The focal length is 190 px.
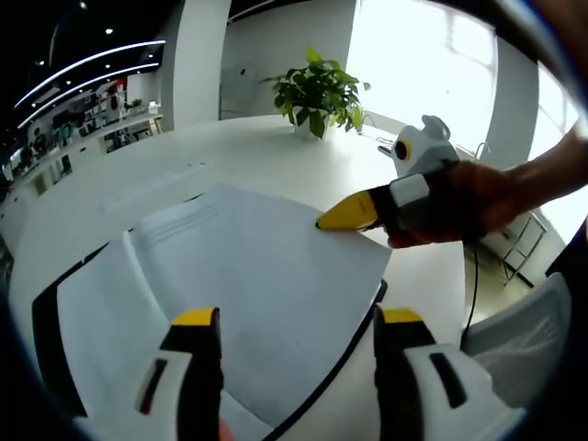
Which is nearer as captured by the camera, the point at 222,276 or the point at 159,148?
the point at 222,276

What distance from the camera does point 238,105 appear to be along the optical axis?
2.750 metres

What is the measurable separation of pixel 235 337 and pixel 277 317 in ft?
0.137

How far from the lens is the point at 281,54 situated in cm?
199.6

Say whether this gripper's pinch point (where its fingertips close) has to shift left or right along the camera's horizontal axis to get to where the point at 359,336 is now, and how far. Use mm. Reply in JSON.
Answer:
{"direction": "right", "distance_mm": 57}

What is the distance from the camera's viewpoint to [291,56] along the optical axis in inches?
76.93

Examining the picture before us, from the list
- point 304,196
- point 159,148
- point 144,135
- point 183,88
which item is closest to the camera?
point 304,196

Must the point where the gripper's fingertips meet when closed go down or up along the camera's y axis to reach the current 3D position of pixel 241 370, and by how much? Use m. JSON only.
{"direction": "down", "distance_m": 0.059}

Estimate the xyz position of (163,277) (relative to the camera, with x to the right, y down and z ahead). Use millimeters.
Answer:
(-143, 60, 166)

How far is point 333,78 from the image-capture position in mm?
560

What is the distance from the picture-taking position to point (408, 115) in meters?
1.683

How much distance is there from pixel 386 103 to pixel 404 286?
2294 mm

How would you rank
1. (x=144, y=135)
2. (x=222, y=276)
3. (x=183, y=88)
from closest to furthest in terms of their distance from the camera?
(x=222, y=276), (x=183, y=88), (x=144, y=135)

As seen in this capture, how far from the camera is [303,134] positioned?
697 mm

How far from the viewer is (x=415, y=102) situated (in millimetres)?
1556

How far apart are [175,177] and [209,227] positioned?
21.7 cm

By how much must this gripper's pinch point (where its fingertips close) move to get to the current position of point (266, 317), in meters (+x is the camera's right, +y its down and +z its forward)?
(-0.029, 0.026, 0.038)

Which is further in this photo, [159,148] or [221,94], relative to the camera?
[221,94]

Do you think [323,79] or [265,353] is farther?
[323,79]

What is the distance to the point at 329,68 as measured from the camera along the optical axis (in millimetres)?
546

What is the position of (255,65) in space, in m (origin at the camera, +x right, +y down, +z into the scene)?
(-0.626, -2.395, 2.237)

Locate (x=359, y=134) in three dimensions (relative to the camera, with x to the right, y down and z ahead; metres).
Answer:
(0.364, -0.497, 0.999)

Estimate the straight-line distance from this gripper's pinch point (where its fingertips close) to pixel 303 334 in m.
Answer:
0.047

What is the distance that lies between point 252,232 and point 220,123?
0.890 metres

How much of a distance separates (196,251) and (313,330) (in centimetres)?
15.5

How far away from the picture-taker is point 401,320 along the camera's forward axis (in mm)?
78

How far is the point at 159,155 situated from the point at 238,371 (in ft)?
2.004
